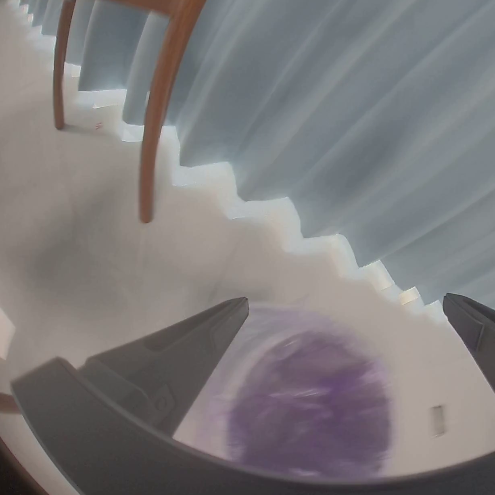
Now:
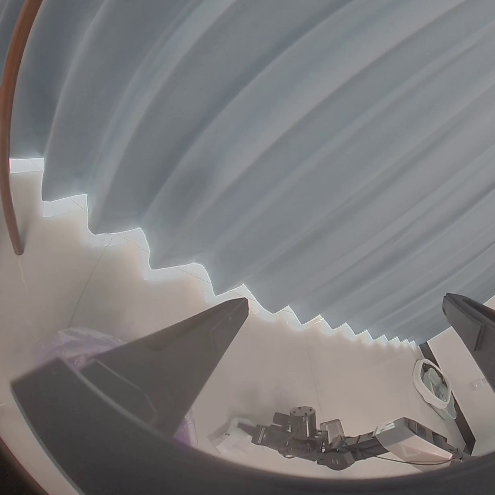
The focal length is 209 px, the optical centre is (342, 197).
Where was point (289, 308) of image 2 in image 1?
[415, 288]
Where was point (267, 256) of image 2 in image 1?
[423, 229]
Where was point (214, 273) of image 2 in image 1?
[357, 247]
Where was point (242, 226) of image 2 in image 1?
[397, 199]
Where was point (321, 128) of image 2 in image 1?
[492, 103]
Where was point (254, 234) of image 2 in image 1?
[411, 207]
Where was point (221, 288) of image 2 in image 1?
[362, 263]
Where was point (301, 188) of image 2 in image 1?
[465, 162]
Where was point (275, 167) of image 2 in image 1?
[446, 139]
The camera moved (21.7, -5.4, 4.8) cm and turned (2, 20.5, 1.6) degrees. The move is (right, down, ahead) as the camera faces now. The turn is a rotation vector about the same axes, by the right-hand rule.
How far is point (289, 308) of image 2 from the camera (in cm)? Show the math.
Match in image 1: (415, 288)
Lens distortion: too large to triangulate
Estimated depth ≈ 80.6 cm
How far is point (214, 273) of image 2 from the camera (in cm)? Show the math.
Match in image 1: (357, 247)
Lens distortion: too large to triangulate
Estimated depth ≈ 55.5 cm
